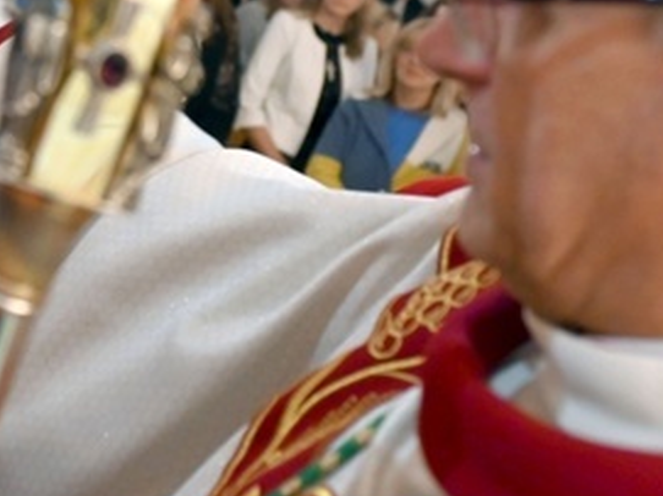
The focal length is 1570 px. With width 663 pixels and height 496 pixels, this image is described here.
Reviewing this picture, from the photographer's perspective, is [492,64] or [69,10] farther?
[492,64]

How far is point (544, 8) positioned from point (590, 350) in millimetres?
212

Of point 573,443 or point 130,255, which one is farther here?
point 130,255

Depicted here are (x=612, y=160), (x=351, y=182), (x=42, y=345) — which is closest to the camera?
(x=612, y=160)

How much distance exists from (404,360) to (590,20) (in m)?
0.47

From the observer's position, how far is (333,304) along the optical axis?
155cm

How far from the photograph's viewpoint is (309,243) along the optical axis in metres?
1.60

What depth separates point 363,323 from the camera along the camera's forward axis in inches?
58.4

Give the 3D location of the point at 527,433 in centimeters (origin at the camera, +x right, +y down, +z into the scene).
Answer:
(12, 11, 99)

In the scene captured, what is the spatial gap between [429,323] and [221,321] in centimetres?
30

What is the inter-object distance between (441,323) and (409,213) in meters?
0.23

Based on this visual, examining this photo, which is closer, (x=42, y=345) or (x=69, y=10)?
(x=69, y=10)

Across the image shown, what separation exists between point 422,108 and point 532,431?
4.76 meters

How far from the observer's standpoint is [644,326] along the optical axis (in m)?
0.98

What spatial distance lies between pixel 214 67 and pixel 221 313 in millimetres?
4563

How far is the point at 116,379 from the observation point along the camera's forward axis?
5.13 ft

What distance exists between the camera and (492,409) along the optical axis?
1014 millimetres

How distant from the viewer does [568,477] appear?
3.18 feet

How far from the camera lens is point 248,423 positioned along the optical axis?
1.46 metres

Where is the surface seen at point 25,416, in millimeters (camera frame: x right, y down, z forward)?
(-304, 169, 1560)

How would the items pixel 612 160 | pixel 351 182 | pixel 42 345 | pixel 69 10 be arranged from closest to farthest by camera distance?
pixel 69 10
pixel 612 160
pixel 42 345
pixel 351 182

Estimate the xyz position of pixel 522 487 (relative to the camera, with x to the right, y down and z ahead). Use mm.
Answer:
(114, 144, 993)

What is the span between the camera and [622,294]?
971 millimetres
